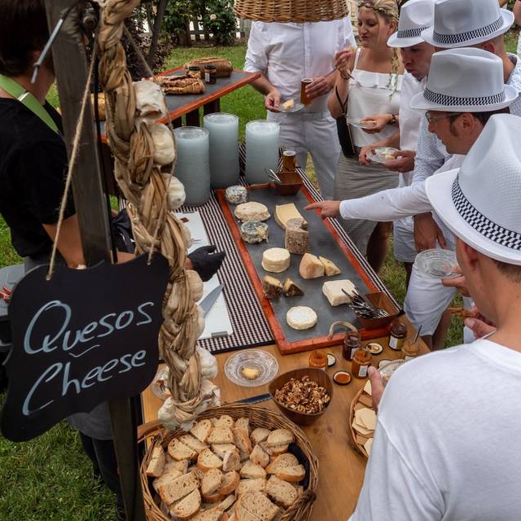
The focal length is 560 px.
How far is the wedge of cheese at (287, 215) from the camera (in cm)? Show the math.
Edge pixels: (275, 220), (298, 210)
True size ≈ 15.0 cm
Size in the image = √((298 - 275)² + (220 - 210)²) = 25 px
Distance from the camera = focal length · true size / size in the image = 560 · 15.0 / 25 = 336.0 cm
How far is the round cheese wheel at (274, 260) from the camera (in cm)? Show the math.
Edge pixels: (261, 260), (290, 260)
True size ≈ 14.8 cm
Size in the image = 290 - 261 = 29 px
Distance from the camera = focal length · true size / size in the image = 560 · 14.8 / 29 = 285.8 cm
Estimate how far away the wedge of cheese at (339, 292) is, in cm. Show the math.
Edge pixels: (322, 291), (356, 291)
True size ≈ 16.4 cm
Size in the image = 356 - 322 = 34 px
Distance from the camera = focal length · true size / size in the image = 560 · 16.4 / 34 = 270.1 cm
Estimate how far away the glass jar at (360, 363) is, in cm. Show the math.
Edge pixels: (363, 347), (359, 379)
True size ≈ 12.7 cm
Size in the image = √((363 - 359)² + (379 - 347)²) = 32 px
Distance from the camera = focal length · true size / size in the image = 560 · 12.7 / 32 = 222.2 cm
